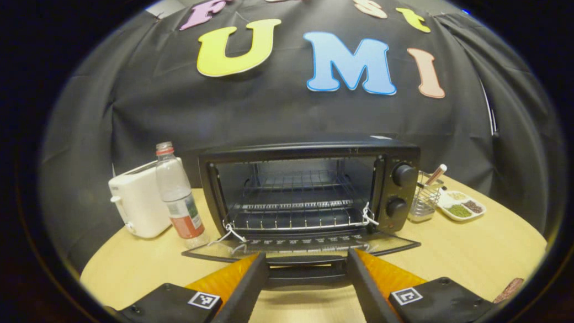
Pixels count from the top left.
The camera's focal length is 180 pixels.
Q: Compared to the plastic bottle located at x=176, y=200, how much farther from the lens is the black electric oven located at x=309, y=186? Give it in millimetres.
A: roughly 201 mm
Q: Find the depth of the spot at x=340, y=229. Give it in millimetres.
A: roughly 281 mm
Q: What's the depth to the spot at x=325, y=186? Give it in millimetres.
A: roughly 453 mm
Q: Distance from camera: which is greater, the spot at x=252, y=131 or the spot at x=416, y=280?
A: the spot at x=252, y=131
